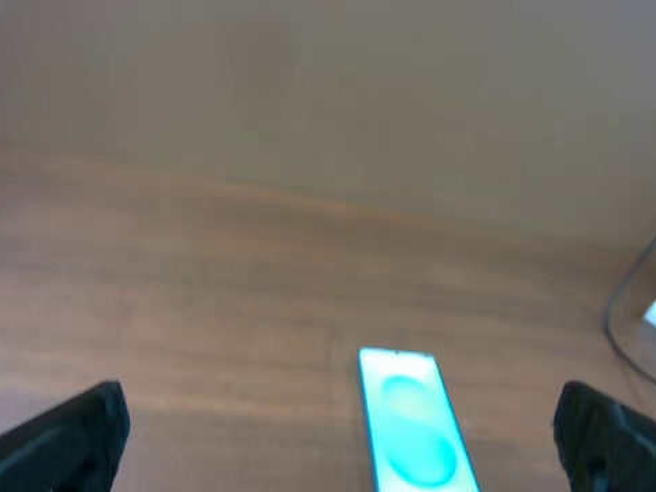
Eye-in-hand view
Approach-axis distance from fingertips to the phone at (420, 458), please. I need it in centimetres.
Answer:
13.0 cm.
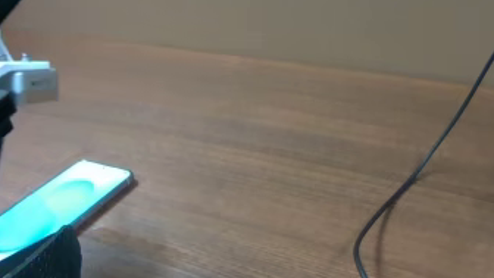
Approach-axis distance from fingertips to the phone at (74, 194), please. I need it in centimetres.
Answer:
25.9 cm.
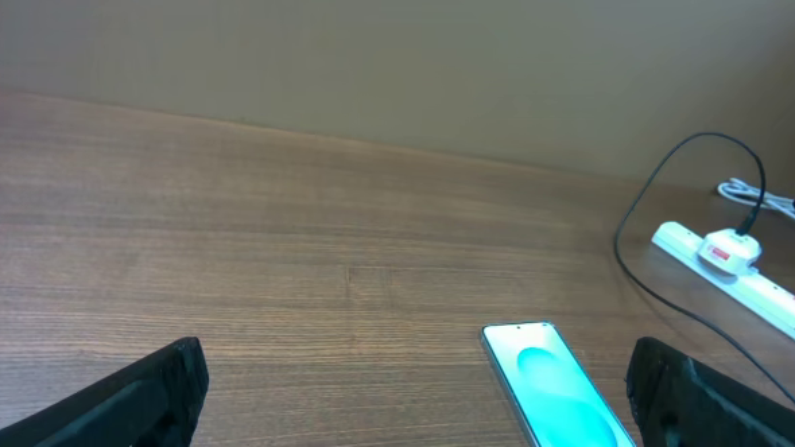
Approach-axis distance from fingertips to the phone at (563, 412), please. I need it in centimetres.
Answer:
13.3 cm.
